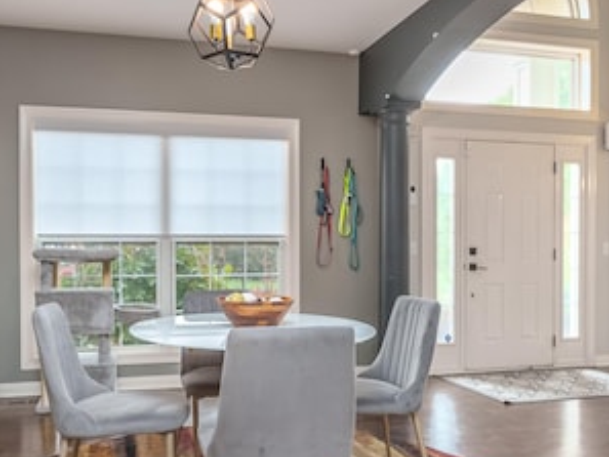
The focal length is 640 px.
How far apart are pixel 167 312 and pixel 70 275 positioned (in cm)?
76

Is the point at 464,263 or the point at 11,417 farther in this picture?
the point at 464,263

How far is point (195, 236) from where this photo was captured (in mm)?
4808

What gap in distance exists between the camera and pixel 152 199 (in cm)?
472

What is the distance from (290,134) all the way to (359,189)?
0.73 metres

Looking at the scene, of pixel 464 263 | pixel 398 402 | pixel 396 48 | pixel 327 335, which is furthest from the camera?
pixel 464 263

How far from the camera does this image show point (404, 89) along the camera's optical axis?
469 centimetres

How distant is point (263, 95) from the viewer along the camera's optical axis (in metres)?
5.01

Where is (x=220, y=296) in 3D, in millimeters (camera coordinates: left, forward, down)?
(463, 3408, 370)

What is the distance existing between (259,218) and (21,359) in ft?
6.73

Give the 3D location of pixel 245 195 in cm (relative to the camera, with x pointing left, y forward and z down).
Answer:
(48, 495, -25)

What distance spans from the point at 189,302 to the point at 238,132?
6.42 ft

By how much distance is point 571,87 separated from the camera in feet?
19.5

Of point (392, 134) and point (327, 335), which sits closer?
point (327, 335)

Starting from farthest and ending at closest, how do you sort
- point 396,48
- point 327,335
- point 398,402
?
point 396,48
point 398,402
point 327,335

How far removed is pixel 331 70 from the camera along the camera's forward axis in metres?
5.22

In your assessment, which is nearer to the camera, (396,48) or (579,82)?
(396,48)

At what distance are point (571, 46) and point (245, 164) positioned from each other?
3.13 metres

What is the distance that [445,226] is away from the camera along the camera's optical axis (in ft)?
18.1

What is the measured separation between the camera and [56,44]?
4.56m

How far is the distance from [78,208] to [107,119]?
687 millimetres

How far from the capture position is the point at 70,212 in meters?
4.54

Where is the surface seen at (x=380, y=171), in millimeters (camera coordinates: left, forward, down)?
(-596, 5208, -456)
